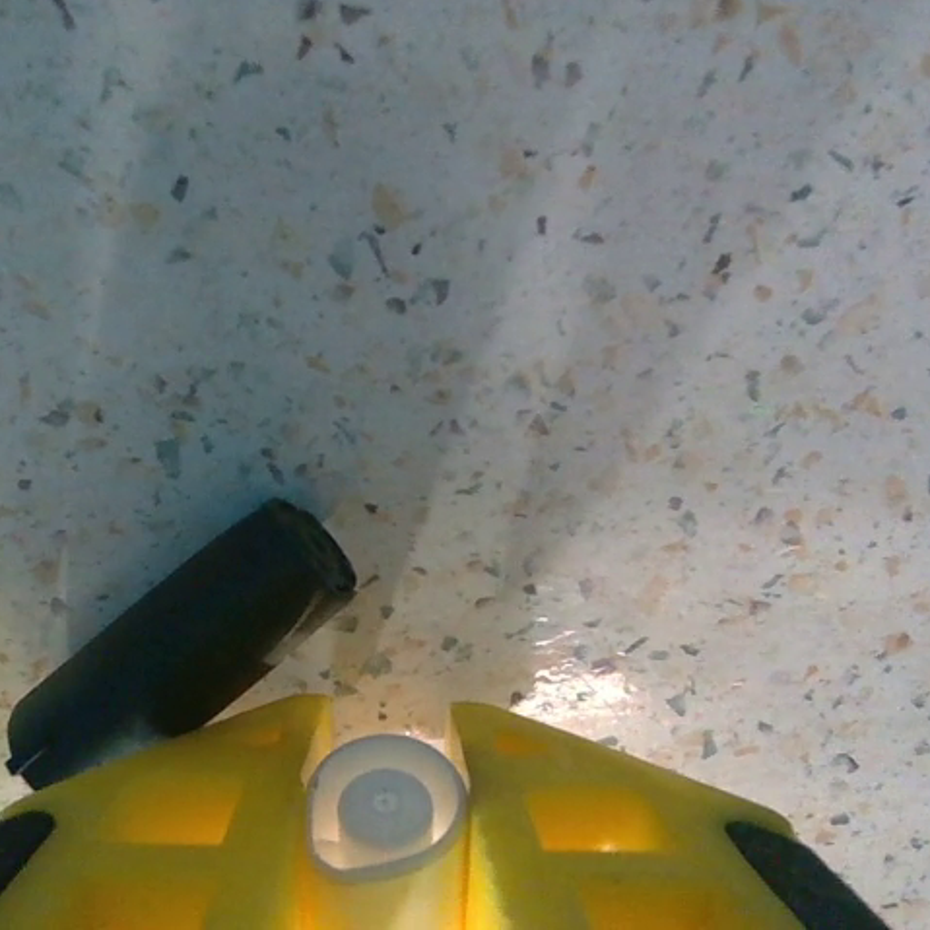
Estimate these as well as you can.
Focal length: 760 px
(1) Taking horizontal pixel position as a number rising toward the right, does the black pen cap at (195, 637) score lower than the white pen cap at (387, 812)? Format: JSON
Solution: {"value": "yes"}
(2) If the white pen cap at (387, 812) and the black pen cap at (195, 637) exchange spots in this image, where does the white pen cap at (387, 812) sit relative to the black pen cap at (195, 637), right or left? Format: JSON
Solution: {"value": "left"}
(3) Scanning this photo from top to bottom, which do you reach first, the white pen cap at (387, 812) or the black pen cap at (195, 637)? Format: JSON
Solution: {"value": "the black pen cap"}
